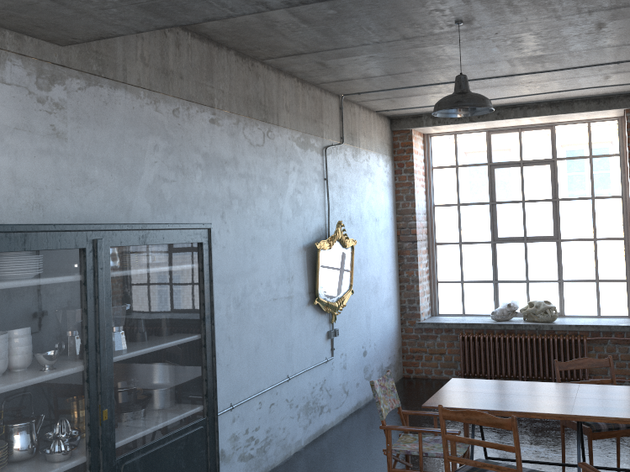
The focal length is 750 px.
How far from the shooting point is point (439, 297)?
492 inches

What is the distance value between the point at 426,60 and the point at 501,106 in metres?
3.46

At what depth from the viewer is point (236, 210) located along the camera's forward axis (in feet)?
21.7

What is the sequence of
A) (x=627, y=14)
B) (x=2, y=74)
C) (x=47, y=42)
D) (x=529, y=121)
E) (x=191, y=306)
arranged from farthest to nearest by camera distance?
(x=529, y=121) → (x=627, y=14) → (x=191, y=306) → (x=47, y=42) → (x=2, y=74)

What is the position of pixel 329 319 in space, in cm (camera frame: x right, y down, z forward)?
(16, 95, 859)

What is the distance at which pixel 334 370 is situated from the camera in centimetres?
868

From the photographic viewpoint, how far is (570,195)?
11.1m

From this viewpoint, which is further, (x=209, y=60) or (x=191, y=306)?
(x=209, y=60)

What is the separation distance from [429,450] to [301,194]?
122 inches

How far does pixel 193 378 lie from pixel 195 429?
0.32 meters

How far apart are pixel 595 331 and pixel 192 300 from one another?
715cm

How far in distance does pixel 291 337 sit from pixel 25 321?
4332 mm

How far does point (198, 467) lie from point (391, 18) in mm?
3663

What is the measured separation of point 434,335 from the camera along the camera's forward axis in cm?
1109

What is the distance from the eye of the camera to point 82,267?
3.84 metres

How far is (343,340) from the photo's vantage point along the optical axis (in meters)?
8.99

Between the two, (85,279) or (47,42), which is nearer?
(85,279)

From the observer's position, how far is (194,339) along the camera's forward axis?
4.84 m

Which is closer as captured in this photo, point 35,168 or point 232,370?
point 35,168

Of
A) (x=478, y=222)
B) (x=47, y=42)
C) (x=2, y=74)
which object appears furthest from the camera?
(x=478, y=222)

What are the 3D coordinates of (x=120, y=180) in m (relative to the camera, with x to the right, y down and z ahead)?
(-1.33, -0.38, 5.07)

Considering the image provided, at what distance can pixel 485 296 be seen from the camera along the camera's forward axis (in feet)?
38.0

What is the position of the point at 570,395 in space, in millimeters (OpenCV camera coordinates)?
(1935, 1211, 5776)
